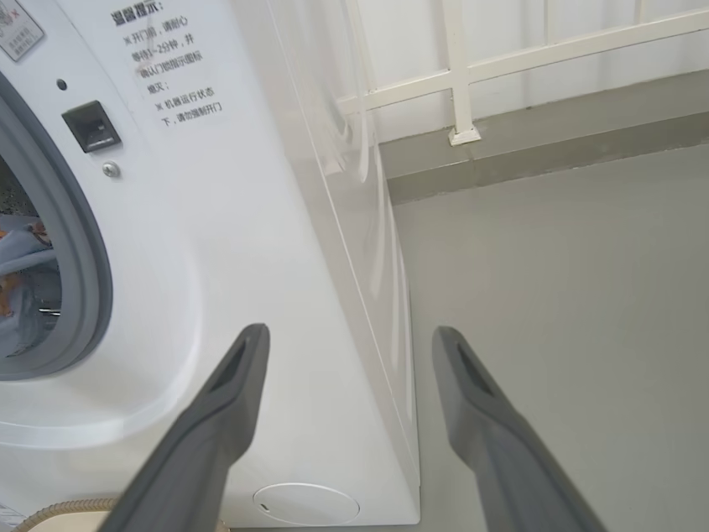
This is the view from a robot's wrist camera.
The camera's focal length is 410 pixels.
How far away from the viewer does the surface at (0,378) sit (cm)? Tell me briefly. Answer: Estimated at 32.4 centimeters.
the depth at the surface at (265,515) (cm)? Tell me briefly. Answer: 39.1 centimeters.
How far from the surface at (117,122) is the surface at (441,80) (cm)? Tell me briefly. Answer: My estimate is 79.0 centimeters.
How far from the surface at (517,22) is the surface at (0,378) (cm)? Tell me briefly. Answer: 96.7 centimeters or so.
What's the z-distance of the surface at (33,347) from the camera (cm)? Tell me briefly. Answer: The camera is 30.0 centimeters from the surface at (33,347).
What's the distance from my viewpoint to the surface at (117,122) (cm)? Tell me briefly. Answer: The depth is 19.0 centimeters.
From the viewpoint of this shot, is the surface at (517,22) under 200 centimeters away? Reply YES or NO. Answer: YES
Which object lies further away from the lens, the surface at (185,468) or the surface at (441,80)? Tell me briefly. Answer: Looks like the surface at (441,80).
